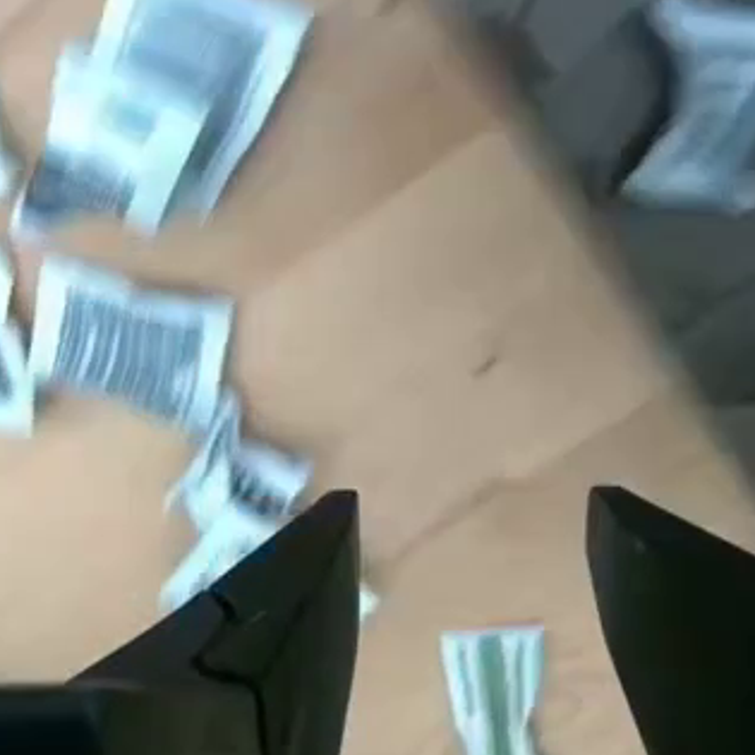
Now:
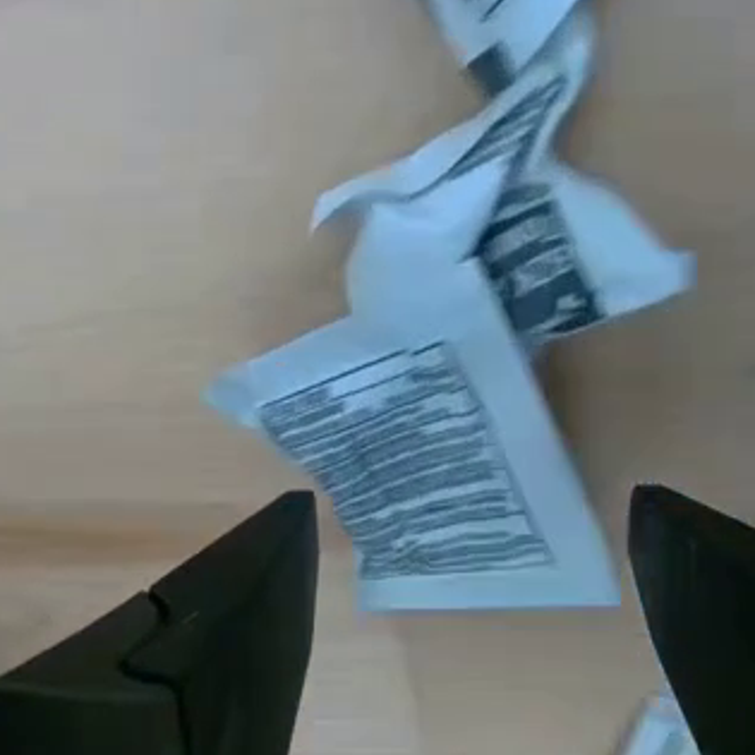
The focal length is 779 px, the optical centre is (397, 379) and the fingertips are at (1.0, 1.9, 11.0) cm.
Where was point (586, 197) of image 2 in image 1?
[259, 457]
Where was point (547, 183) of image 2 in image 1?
[243, 455]
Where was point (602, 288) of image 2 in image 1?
[280, 494]
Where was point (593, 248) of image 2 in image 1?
[270, 479]
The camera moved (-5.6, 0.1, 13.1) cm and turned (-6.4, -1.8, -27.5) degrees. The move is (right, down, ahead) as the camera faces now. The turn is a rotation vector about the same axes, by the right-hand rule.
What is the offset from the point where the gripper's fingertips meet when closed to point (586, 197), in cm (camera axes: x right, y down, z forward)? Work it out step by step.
In image 1: (259, 457)
Lens distortion: small
Without the rotation = (259, 457) rotated by (6.4, 1.8, 27.5) degrees = (283, 307)
Parallax in x = 283 − 586 = -303 px
Pixels from centre = 283 − 397 = -114 px
Depth = (focal length × move right − pixels from centre × move ahead) / parallax = (779 × (-5.6) − (-114) × 13.1) / (-303) = (-4362.4 − (-1493.4)) / (-303) = -2869 / (-303) = 9.5 cm
Right of the camera = (x − centre x) × depth / focal length = (586 − 397) × 9.5 / 779 = 2.3 cm
Down from the camera = (y − centre y) × depth / focal length = (197 − 379) × 9.5 / 779 = -2.2 cm
Offset = (right, down, depth) − fingertips = (2.3, -2.2, 9.5) − (1.0, 1.9, 11.0) = (1.3, -4.1, -1.5) cm
Between the fingers? no
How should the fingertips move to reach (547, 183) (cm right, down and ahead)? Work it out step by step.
In image 1: (243, 455)
Lens distortion: small
Without the rotation = (243, 455) rotated by (6.4, 1.8, 27.5) degrees = (270, 297)
Parallax in x = 270 − 547 = -277 px
Pixels from centre = 270 − 397 = -127 px
Depth = (focal length × move right − pixels from centre × move ahead) / parallax = (779 × (-5.6) − (-127) × 13.1) / (-277) = (-4362.4 − (-1663.7)) / (-277) = -2698.7 / (-277) = 9.7 cm
Right of the camera = (x − centre x) × depth / focal length = (547 − 397) × 9.7 / 779 = 1.9 cm
Down from the camera = (y − centre y) × depth / focal length = (183 − 379) × 9.7 / 779 = -2.4 cm
Offset = (right, down, depth) − fingertips = (1.9, -2.4, 9.7) − (1.0, 1.9, 11.0) = (0.9, -4.3, -1.3) cm
Between the fingers? no
